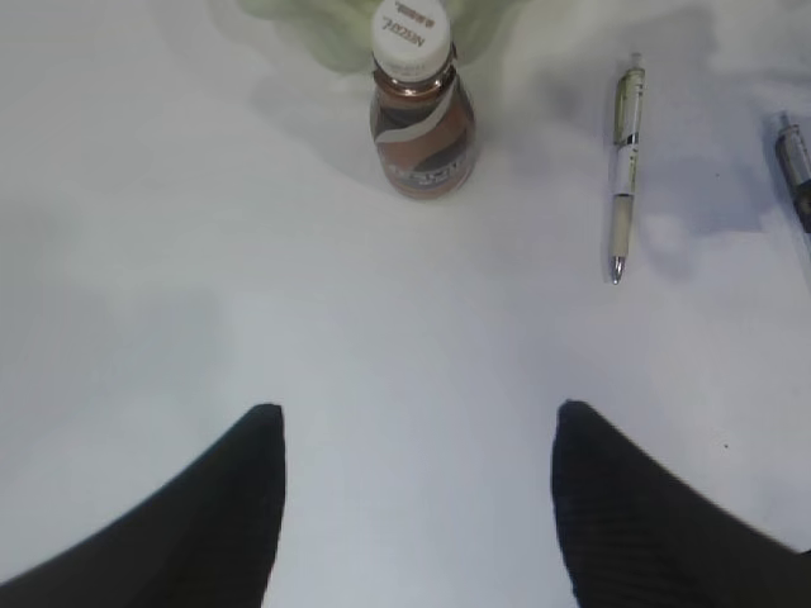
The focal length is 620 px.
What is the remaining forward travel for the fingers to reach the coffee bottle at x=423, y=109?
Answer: 19.1 cm
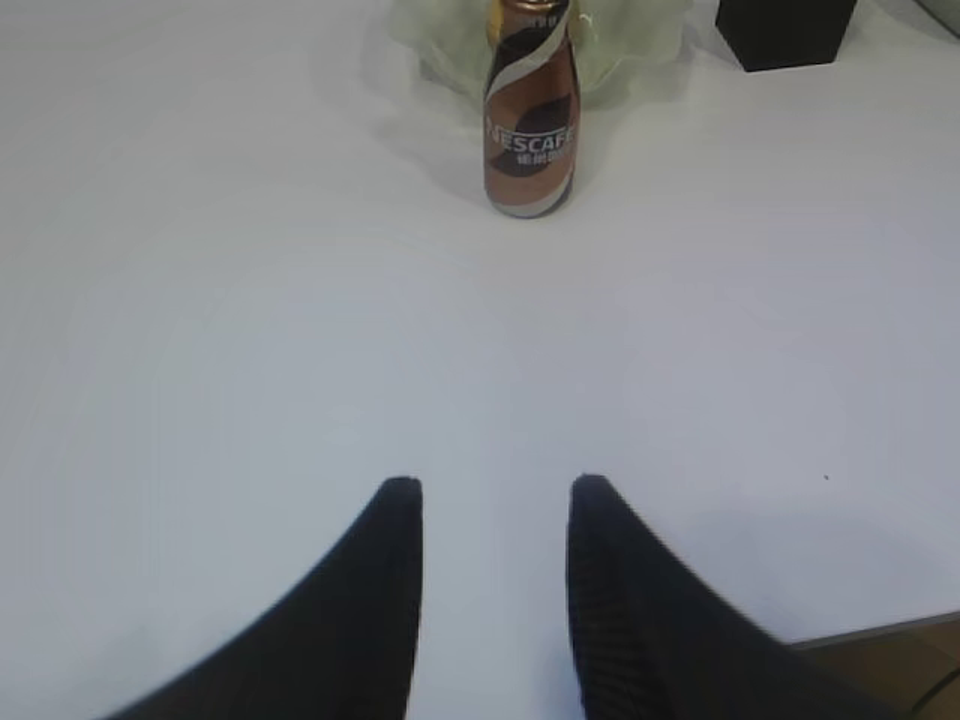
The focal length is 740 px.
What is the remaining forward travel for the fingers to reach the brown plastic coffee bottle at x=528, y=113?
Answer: 32.6 cm
